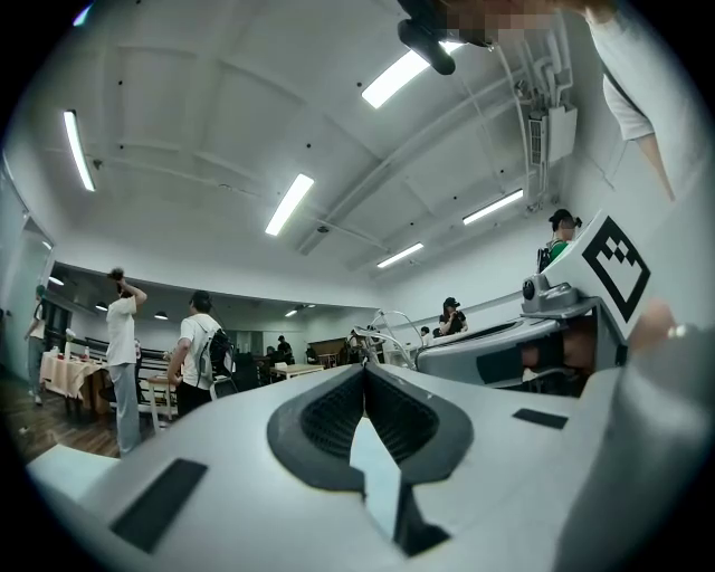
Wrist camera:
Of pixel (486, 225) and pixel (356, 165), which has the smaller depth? pixel (356, 165)
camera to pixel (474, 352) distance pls around 0.3 feet
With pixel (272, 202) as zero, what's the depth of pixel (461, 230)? around 4.0 feet
